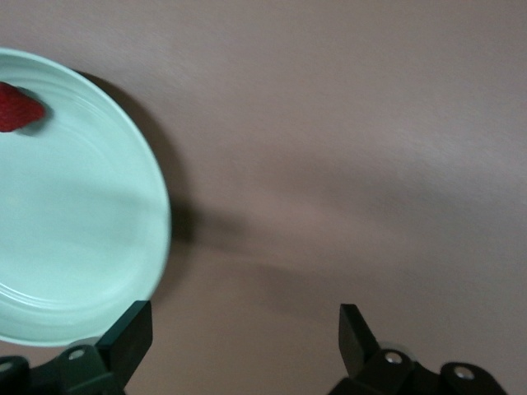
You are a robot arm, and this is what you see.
Question: Horizontal and vertical move so the jaws point at the mint-green plate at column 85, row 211? Reply in plain English.
Answer: 12cm to the left and 5cm up in the gripper's own frame.

Question: Along the approach direction, how far is the mint-green plate past the fingertips? Tell me briefly.
Answer: Approx. 7cm.

Question: How far does the arm still need to advance before the fingertips are even with the red strawberry? Tell me briefly.
Answer: Approximately 4cm.

Question: Need to know: does aligning with the red strawberry require a leftward move of the jaws?
Answer: yes

Question: Which way, up or down in its own camera frame, should the end effector shift to point directly at the red strawberry? Tell me briefly.
Answer: In the picture, up.

